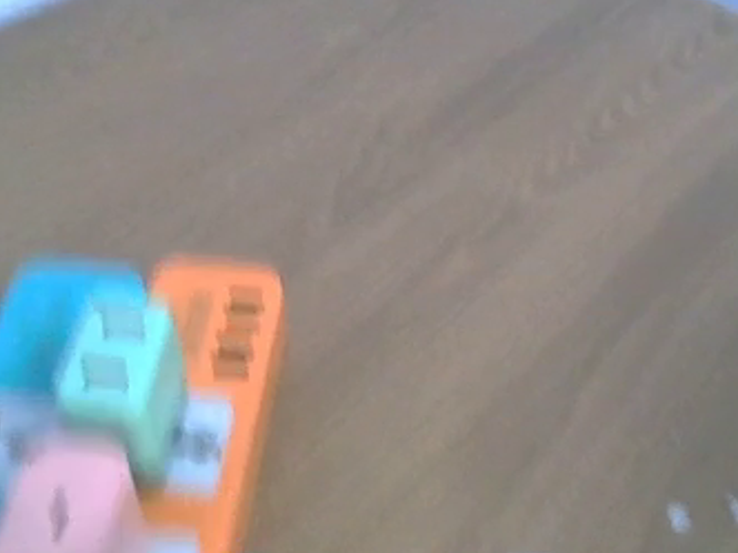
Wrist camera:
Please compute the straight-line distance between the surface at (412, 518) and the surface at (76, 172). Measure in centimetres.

Approximately 23.1 centimetres.

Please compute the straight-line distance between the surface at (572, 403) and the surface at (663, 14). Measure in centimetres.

Approximately 32.0 centimetres.

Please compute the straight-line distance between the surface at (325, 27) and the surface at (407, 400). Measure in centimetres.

Approximately 26.6 centimetres.

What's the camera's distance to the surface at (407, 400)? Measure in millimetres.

It's about 333 millimetres away.

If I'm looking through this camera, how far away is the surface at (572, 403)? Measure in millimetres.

Looks like 337 millimetres.

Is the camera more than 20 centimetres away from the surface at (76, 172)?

Yes.

